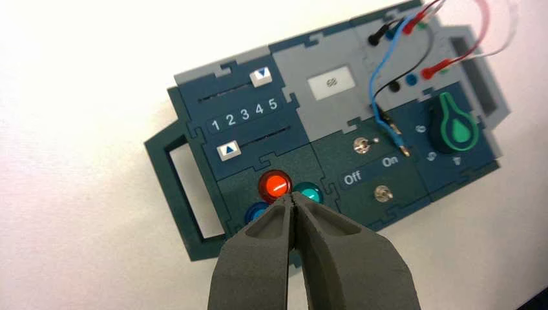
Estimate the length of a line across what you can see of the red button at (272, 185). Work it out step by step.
True size: about 3.2 cm
Endpoints: (259, 193), (288, 176)
Size in pixels = sqrt((288 - 259)^2 + (193 - 176)^2) = 34 px
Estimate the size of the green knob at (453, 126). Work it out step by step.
True size: about 5.6 cm
Endpoints: (453, 99), (453, 152)
Size in pixels = 152 - 99 = 53 px
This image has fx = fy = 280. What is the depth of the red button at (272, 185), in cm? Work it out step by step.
Distance = focal length * true size / size in pixels = 280 * 3.2 / 34 = 26.4 cm
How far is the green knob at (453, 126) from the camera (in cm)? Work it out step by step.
Distance = focal length * true size / size in pixels = 280 * 5.6 / 53 = 29.6 cm
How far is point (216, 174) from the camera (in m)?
0.263
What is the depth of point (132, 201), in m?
0.328
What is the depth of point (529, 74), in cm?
45.4
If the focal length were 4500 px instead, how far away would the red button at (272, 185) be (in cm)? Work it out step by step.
Distance = focal length * true size / size in pixels = 4500 * 3.2 / 34 = 423.5 cm
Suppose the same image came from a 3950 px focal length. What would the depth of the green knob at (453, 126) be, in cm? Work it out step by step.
Distance = focal length * true size / size in pixels = 3950 * 5.6 / 53 = 417.4 cm
